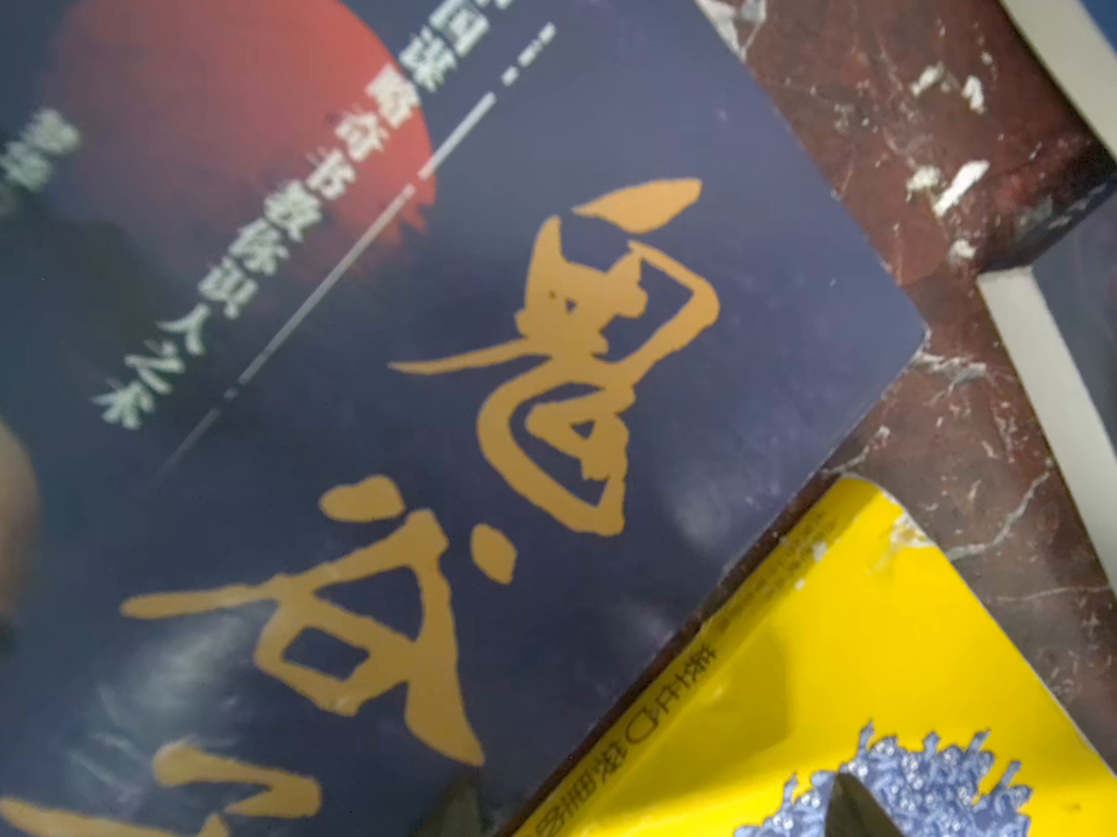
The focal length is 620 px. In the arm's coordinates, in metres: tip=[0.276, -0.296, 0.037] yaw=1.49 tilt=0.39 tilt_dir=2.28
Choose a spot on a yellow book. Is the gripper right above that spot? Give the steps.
Yellow book: pixel (775, 665)
Spot straight below the gripper: (636, 760)
Error right in the picture ≈ 0.024 m
Error up in the picture ≈ 0.014 m
Picture right, in the arm's axes = (cos(yaw), sin(yaw)) = (cos(1.49), sin(1.49)) = (0.081, 0.997)
Picture up, in the arm's axes = (-sin(yaw), cos(yaw)) = (-0.997, 0.081)
Move = error right * picture right + error up * picture up = 0.024 * (0.081, 0.997) + 0.014 * (-0.997, 0.081) = (-0.012, 0.025) m
Goal = tip + move = (0.276, -0.296) + (-0.012, 0.025) = (0.264, -0.271) m
Distance to move = sqrt((-0.012)^2 + 0.025^2) = 0.028 m
Lined up (within 0.02 m)? 0.028 >= 0.02, so no
